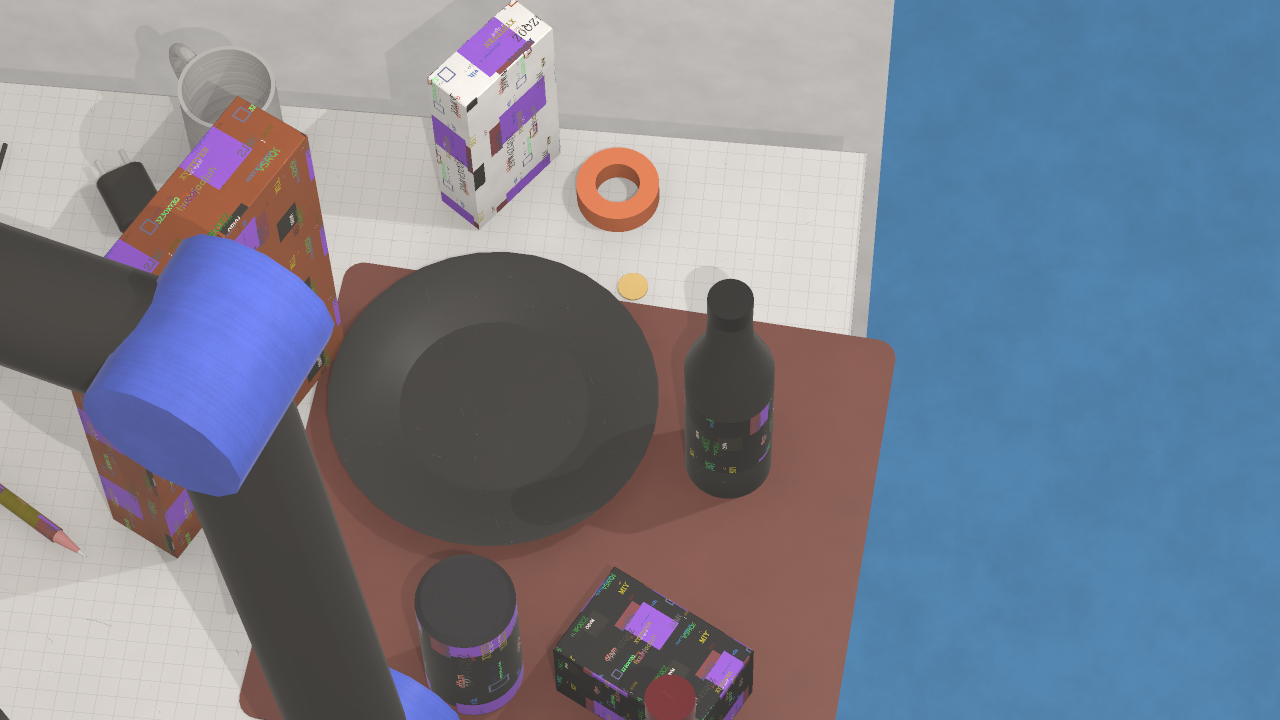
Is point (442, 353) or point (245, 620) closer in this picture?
point (245, 620)

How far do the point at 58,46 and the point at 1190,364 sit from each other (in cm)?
109.4

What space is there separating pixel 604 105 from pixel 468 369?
539mm

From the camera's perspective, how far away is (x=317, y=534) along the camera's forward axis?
2031 mm

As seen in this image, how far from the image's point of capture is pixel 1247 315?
3.471 m

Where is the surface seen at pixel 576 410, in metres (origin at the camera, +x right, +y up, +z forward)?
(-0.044, -0.035, 2.584)

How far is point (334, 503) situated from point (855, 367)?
37.7 centimetres

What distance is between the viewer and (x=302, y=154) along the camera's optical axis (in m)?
2.372

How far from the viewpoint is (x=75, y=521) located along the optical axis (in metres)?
2.555

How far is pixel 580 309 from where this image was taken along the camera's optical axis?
261.1cm

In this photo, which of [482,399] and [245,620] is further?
[482,399]

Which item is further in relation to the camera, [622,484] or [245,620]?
[622,484]

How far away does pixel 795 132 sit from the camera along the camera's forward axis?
10.139 ft

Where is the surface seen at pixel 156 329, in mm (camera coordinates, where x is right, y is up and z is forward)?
(-245, 15, 1871)

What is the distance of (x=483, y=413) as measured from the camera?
258.4 cm

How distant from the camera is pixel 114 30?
10.042ft

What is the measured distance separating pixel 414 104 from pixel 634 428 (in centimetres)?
63.8

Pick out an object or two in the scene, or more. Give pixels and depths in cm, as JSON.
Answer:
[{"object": "bottle", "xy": [729, 397], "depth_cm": 242.6}, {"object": "can", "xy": [470, 633], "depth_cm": 237.7}]
